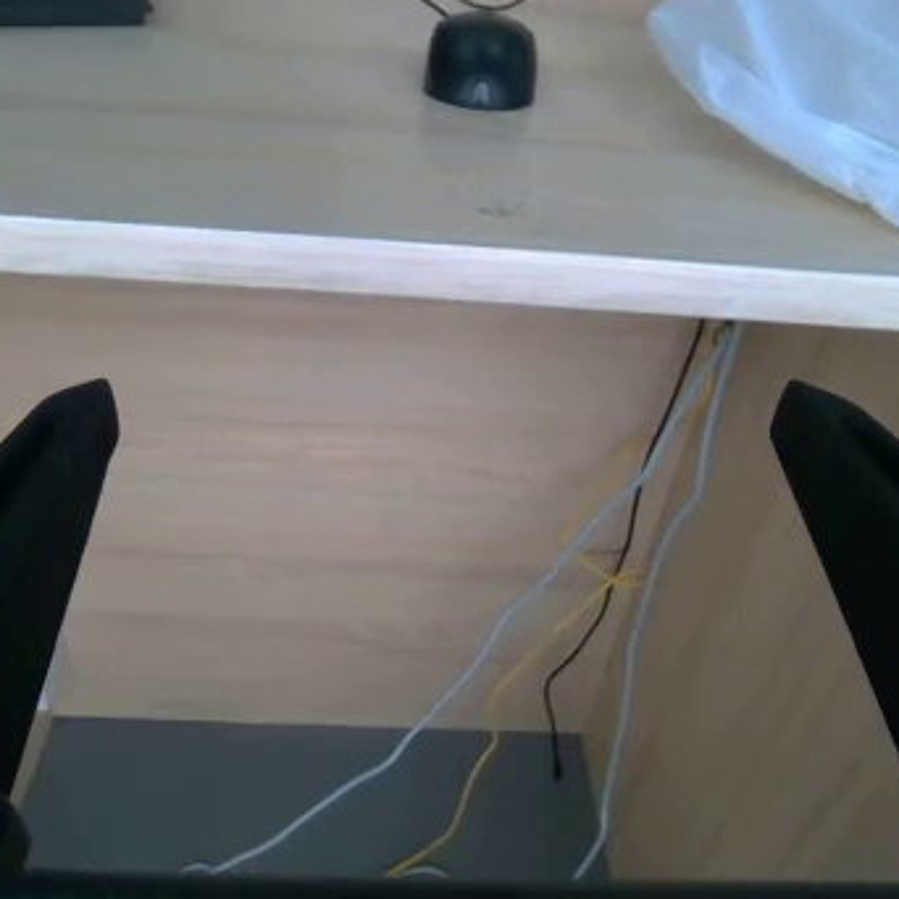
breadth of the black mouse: 1.9 inches
